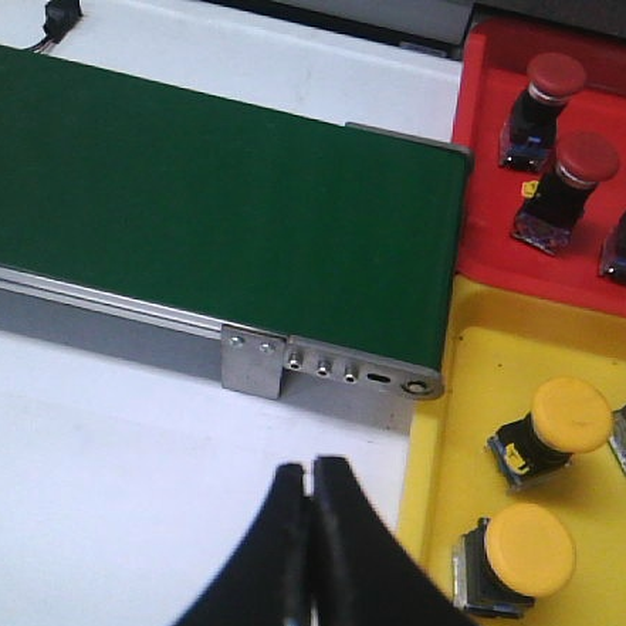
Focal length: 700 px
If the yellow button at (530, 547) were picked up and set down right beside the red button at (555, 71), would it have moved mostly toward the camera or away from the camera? Away from the camera.
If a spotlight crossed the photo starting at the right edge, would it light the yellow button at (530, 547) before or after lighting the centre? Before.
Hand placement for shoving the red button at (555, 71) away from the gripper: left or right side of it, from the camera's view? Left.
